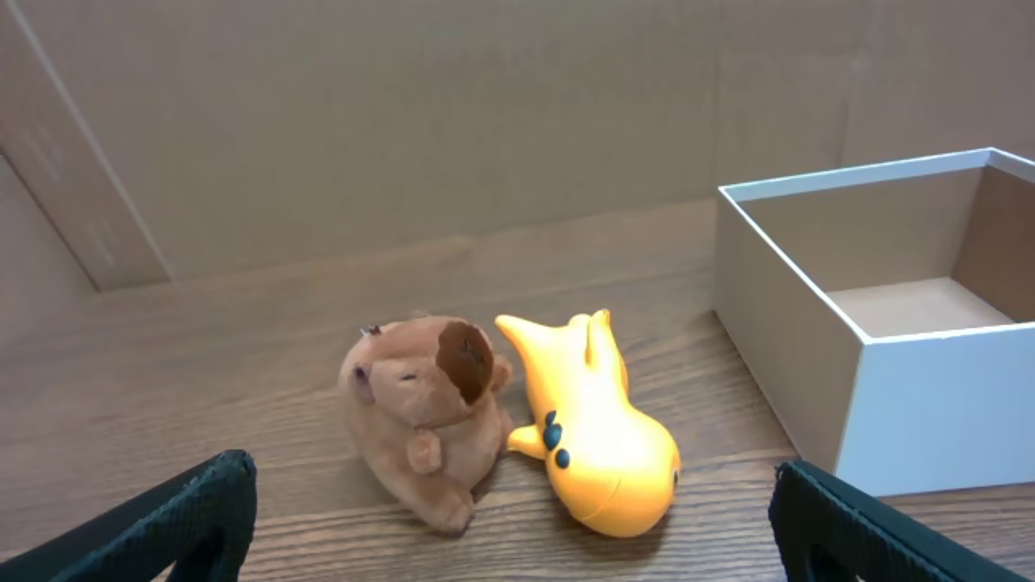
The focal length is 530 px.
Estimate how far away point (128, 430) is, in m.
0.398
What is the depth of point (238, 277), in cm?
62.0
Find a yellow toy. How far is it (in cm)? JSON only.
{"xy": [605, 447], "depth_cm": 23.8}
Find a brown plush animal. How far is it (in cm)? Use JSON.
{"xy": [422, 379], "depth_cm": 24.7}
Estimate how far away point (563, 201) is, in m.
0.603
